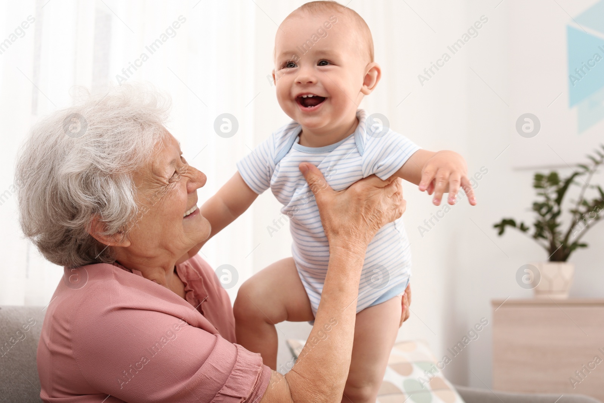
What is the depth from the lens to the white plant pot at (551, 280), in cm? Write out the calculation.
Opposite edges: (534, 265), (573, 265)
Physical size across the line of sight ≈ 25.0 cm
Size in the image = 573 − 534 = 39 px
Focal length ≈ 500 px
Distance from the camera = focal length × physical size / size in the image = 500 × 25.0 / 39 = 320.5 cm
